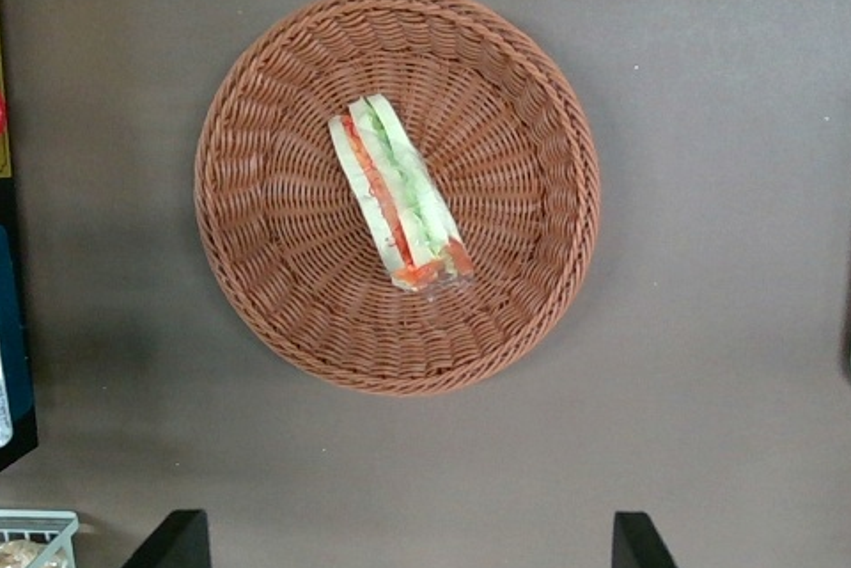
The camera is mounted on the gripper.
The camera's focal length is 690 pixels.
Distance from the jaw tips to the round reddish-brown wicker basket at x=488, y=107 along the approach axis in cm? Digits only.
38.0
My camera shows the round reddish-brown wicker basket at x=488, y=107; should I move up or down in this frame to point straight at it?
up
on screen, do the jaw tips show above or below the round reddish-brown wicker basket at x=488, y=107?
below
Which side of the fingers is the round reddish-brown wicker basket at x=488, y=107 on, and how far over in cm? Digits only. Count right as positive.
+3.0
